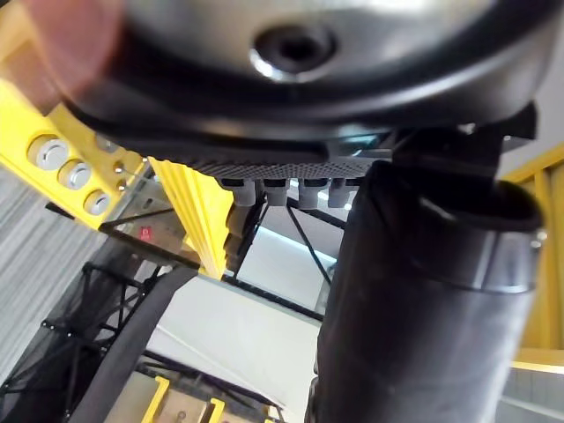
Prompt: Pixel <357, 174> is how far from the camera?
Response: roughly 85 millimeters

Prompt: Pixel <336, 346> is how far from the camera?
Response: roughly 66 millimeters

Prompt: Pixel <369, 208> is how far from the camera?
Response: roughly 55 millimeters

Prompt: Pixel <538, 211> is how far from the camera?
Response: roughly 46 millimeters

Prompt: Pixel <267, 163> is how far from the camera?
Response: roughly 72 millimeters

